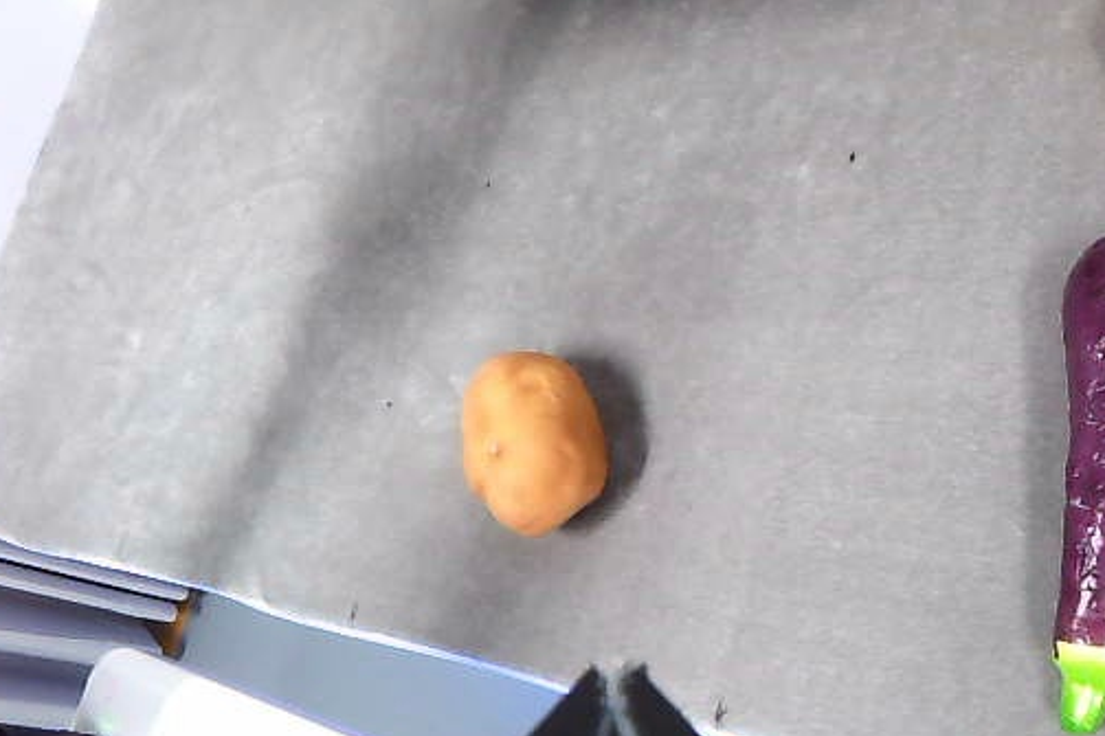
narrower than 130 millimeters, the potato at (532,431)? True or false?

true

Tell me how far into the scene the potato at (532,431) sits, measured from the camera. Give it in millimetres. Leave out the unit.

422

